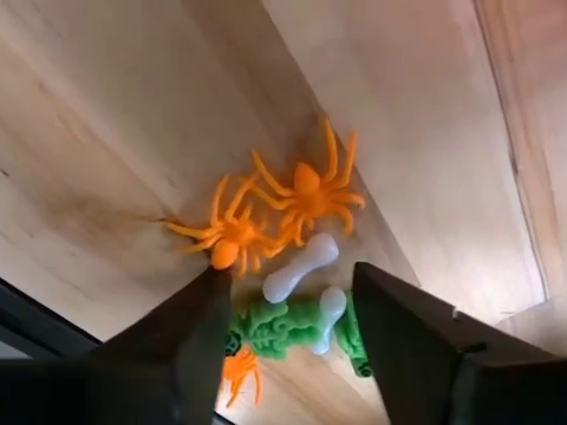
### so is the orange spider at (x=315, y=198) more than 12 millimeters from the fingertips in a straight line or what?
Yes

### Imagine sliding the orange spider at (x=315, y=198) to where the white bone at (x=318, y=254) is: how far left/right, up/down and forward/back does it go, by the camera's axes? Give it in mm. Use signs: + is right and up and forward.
(+2, -15, +7)

